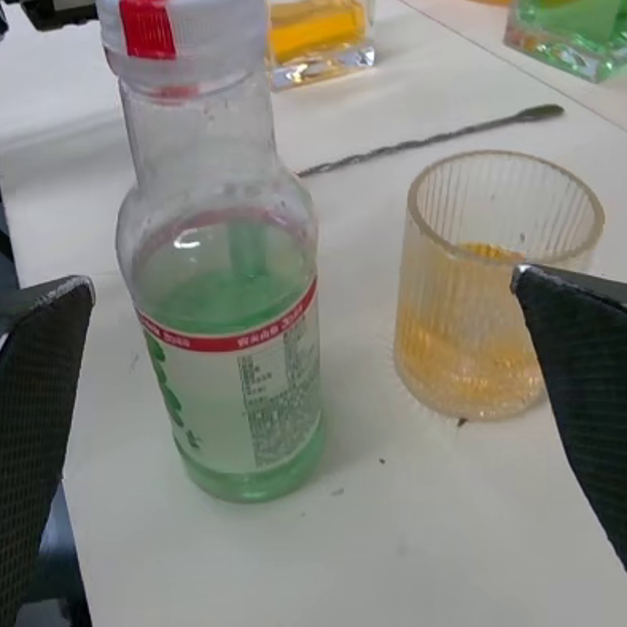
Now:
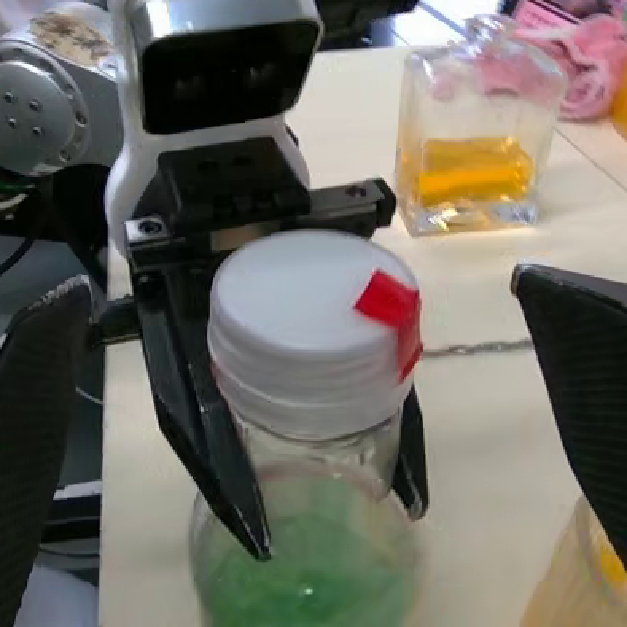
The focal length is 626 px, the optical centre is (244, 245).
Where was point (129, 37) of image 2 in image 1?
out of view
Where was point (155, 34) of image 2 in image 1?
out of view
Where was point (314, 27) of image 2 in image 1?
out of view
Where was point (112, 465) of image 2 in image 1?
hidden
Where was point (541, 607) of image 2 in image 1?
[398, 288]
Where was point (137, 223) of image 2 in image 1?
[15, 8]
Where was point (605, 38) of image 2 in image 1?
out of view
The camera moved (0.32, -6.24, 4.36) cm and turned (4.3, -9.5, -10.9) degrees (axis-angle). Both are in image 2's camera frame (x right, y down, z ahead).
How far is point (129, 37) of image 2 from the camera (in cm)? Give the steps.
In image 1: out of view, so can't triangulate
Estimated depth ~ 13.2 cm
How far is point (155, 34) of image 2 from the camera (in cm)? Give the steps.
In image 1: out of view, so can't triangulate
Estimated depth ~ 12.4 cm
